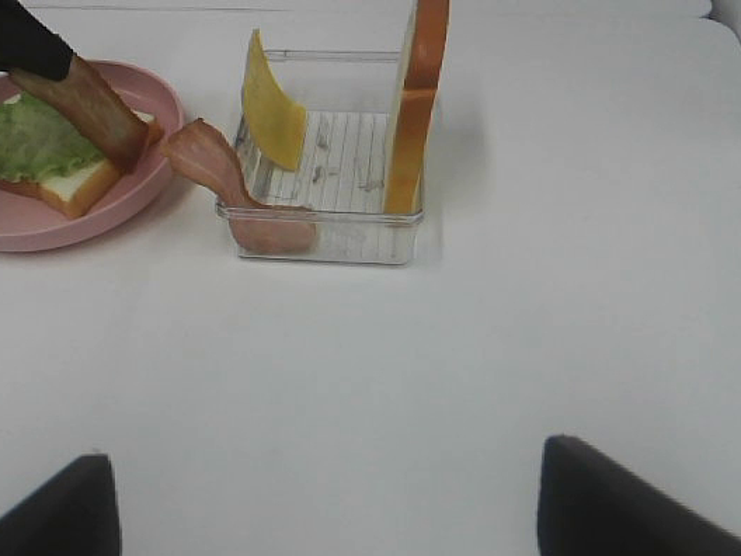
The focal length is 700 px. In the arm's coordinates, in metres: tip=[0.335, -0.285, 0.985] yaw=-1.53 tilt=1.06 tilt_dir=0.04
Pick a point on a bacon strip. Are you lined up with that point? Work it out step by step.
Bacon strip: at (82, 97)
Going straight down, the gripper lands: below the picture
Gap right in the picture ≈ -0.150 m
Gap up in the picture ≈ 0.362 m
Picture right, in the arm's axes = (cos(yaw), sin(yaw)) = (cos(-1.53), sin(-1.53)) = (0.041, -0.999)
Picture up, in the arm's axes = (-sin(yaw), cos(yaw)) = (0.999, 0.041)
Move = gap right × picture right + gap up × picture up = -0.150 × (0.041, -0.999) + 0.362 × (0.999, 0.041) = (0.355, 0.165) m
Goal = tip + move = (0.335, -0.285) + (0.355, 0.165) = (0.690, -0.120) m
Length of the move = √(0.355² + 0.165²) = 0.391 m
Lined up (within 0.02 m)? 0.391 ≥ 0.02, so no
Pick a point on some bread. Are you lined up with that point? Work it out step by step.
Bread: at (427, 27)
Going straight down, the gripper lands: below the picture
Gap right in the picture ≈ 0.068 m
Gap up in the picture ≈ 0.325 m
Picture right, in the arm's axes = (cos(yaw), sin(yaw)) = (cos(-1.53), sin(-1.53)) = (0.041, -0.999)
Picture up, in the arm's axes = (-sin(yaw), cos(yaw)) = (0.999, 0.041)
Move = gap right × picture right + gap up × picture up = 0.068 × (0.041, -0.999) + 0.325 × (0.999, 0.041) = (0.327, -0.055) m
Goal = tip + move = (0.335, -0.285) + (0.327, -0.055) = (0.662, -0.340) m
Length of the move = √(0.327² + (-0.055)²) = 0.332 m
Lined up (within 0.02 m)? 0.332 ≥ 0.02, so no
